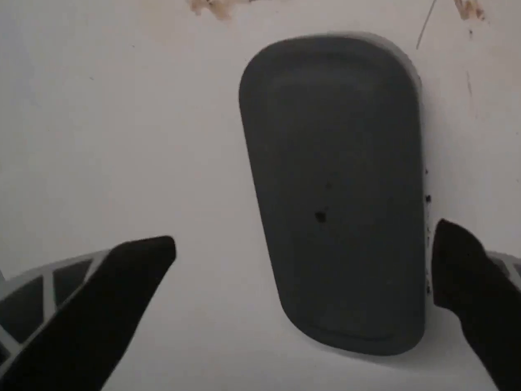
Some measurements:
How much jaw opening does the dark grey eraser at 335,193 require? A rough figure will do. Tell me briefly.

The dark grey eraser at 335,193 is roughly 58 millimeters across.

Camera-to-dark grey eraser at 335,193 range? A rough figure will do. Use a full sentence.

Relative to the camera, the dark grey eraser at 335,193 sits at a depth of 131 millimeters.

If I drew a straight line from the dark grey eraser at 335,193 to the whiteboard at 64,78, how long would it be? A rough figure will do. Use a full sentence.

As the crow flies, the dark grey eraser at 335,193 to the whiteboard at 64,78 is 153 millimeters.

